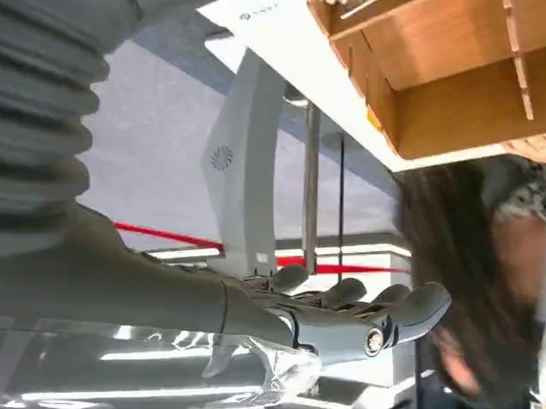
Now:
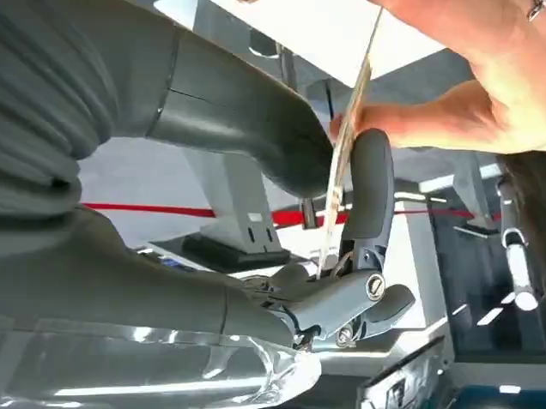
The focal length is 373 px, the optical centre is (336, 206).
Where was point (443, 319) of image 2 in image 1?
[411, 379]
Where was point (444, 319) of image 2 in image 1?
[412, 380]
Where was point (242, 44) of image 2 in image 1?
[278, 94]
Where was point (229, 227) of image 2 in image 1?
[238, 266]
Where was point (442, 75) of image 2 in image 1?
hidden
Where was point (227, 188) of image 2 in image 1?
[242, 226]
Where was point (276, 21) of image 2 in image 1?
[355, 120]
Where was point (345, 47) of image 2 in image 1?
hidden
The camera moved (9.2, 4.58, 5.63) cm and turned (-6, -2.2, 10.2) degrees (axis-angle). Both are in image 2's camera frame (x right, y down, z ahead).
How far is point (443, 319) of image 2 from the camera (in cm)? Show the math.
Match in image 1: (411, 379)
Lens distortion: small
Without the rotation = (411, 379) rotated by (6, 2.2, -10.2) degrees = (448, 319)
Parallax in x = 448 - 443 = 5 px, too small to triangulate
Depth by eye ≈ 515.4 cm
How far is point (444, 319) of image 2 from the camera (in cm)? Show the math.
Match in image 1: (412, 380)
Lens distortion: small
Without the rotation = (412, 380) rotated by (6, 2.2, -10.2) degrees = (449, 319)
Parallax in x = 449 - 444 = 5 px, too small to triangulate
Depth by eye ≈ 514.9 cm
